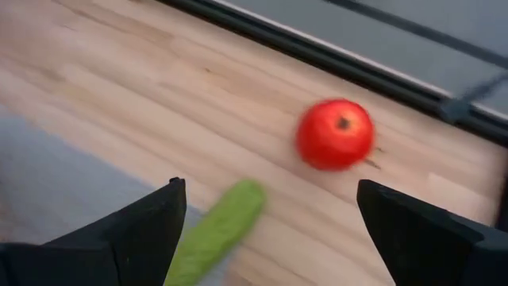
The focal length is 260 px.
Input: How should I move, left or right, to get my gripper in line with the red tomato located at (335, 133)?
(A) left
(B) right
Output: B
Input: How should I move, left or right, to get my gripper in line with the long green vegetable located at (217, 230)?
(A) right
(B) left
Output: B
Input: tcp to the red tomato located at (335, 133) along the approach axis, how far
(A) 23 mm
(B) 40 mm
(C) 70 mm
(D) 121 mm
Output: D
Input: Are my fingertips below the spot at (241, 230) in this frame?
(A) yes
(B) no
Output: B
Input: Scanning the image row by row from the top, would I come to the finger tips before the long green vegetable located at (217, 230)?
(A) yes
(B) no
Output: A
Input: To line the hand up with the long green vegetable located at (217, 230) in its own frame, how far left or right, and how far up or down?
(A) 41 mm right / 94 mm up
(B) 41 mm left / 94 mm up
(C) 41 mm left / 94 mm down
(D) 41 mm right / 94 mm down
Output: C
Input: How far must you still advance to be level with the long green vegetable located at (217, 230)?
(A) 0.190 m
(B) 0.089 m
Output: B
